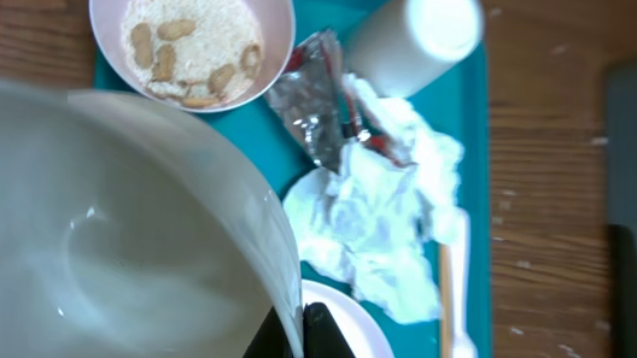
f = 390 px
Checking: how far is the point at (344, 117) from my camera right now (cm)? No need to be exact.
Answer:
25 cm
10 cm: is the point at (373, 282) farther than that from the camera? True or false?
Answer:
true
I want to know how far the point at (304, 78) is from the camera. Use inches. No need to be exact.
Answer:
11 in
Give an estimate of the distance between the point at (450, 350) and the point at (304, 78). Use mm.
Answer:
247 mm
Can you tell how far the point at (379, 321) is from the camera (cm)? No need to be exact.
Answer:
31 cm
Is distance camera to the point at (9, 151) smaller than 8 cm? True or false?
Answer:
false
